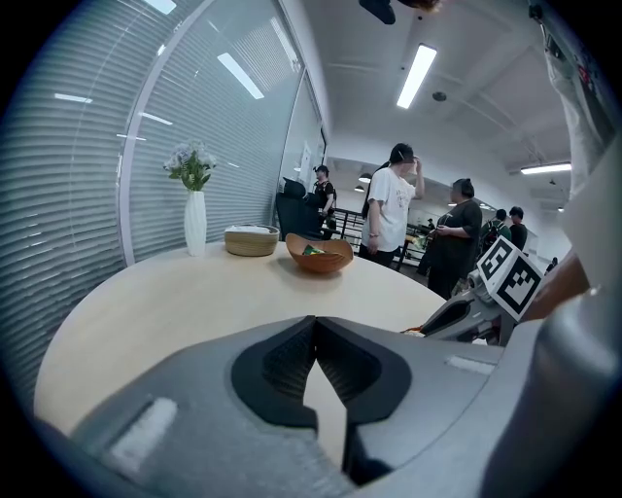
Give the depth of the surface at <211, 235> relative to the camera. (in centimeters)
67.1 centimeters

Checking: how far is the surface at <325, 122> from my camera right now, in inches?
84.9 inches

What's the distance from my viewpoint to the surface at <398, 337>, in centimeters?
6.1 centimeters

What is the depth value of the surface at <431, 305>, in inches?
13.7 inches

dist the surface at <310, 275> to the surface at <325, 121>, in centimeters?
288.5 centimeters

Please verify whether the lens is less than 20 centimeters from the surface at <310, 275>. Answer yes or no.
no

